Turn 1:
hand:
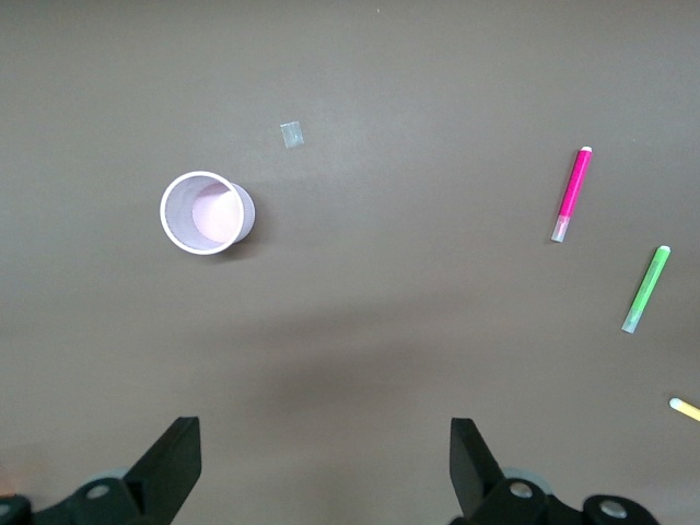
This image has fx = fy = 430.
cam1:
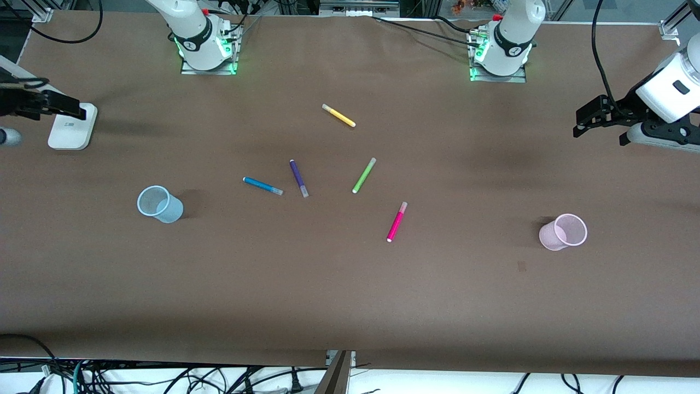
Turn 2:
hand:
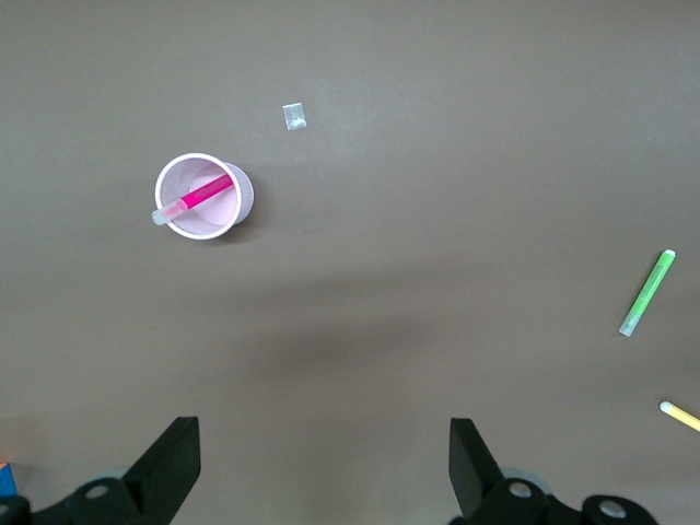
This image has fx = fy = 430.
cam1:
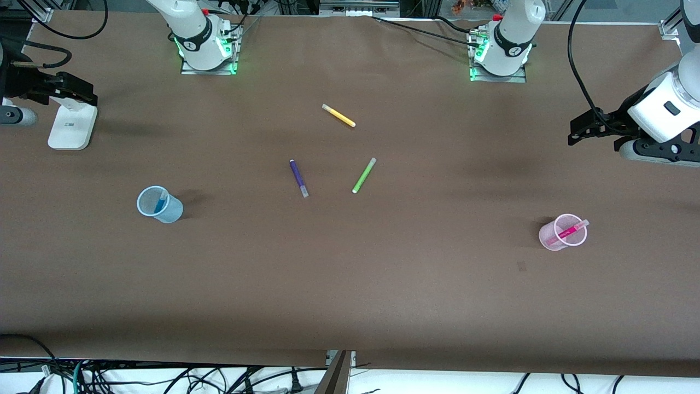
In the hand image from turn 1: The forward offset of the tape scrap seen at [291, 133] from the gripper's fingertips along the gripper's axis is 39.7 cm.
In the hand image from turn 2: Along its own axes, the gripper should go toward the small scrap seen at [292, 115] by 6.5 cm left and 21.7 cm up.
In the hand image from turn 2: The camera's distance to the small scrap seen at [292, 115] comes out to 52.1 cm.
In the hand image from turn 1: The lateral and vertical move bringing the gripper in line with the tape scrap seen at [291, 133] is 7.0 cm left and 19.9 cm up.
